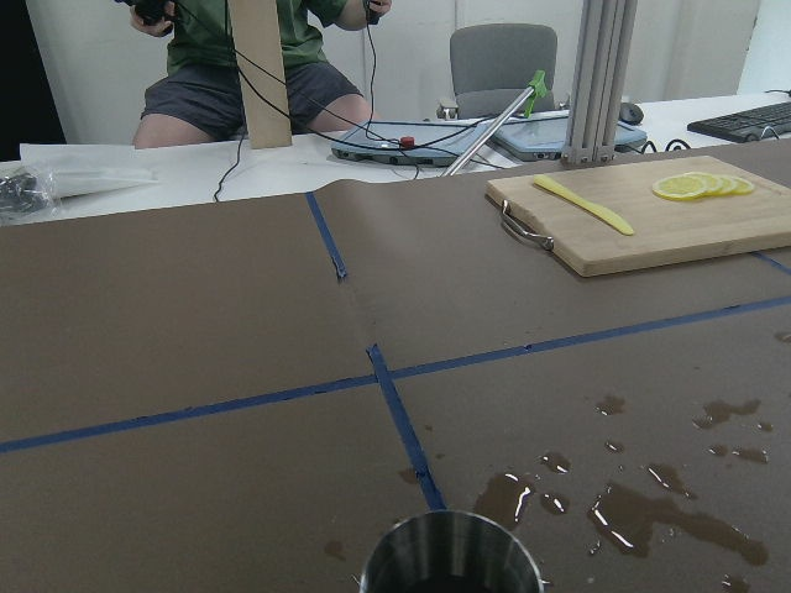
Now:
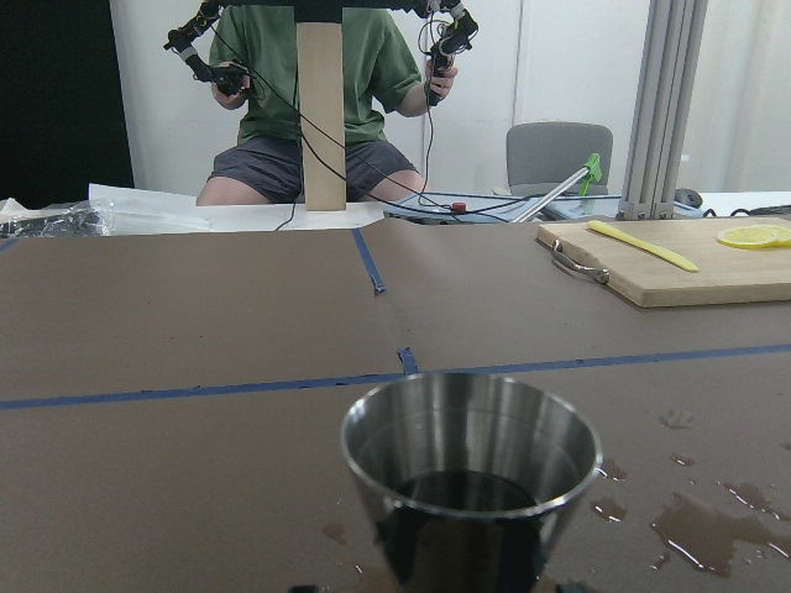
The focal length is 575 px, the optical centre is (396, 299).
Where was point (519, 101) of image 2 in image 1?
[461, 1]
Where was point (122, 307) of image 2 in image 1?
[96, 315]
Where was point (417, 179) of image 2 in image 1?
[362, 105]
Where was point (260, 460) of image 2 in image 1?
[260, 483]
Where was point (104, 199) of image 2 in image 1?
[38, 161]
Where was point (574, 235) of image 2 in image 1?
[521, 193]
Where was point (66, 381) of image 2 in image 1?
[63, 411]
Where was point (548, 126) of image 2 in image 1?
[491, 29]
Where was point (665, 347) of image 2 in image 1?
[603, 323]
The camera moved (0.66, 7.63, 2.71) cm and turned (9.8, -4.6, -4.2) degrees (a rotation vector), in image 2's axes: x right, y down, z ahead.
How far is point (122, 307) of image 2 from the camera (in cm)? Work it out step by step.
Match in image 1: (96, 315)
Lens distortion: small
Corrected for the turn = (96, 315) rotated by (-9.8, 4.6, 4.2) degrees = (144, 392)
Disparity in y = 392 − 307 = 85 px
Pixels from centre = 392 − 299 = 93 px
Depth = (focal length × move down − pixels from centre × move ahead) / disparity = (575 × 7.63 − 93 × 2.71) / 85 = (4387.25 − 252.03) / 85 = 4135.22 / 85 = 48.6 cm
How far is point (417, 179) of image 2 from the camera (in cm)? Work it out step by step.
Match in image 1: (362, 105)
Lens distortion: small
Corrected for the turn = (362, 105) rotated by (-9.8, 4.6, 4.2) degrees = (419, 209)
Disparity in y = 209 − 179 = 30 px
Pixels from centre = 209 − 299 = -90 px
Depth = (focal length × move down − pixels from centre × move ahead) / disparity = (575 × 7.63 − (-90) × 2.71) / 30 = (4387.25 − (-243.9)) / 30 = 4631.15 / 30 = 154.4 cm
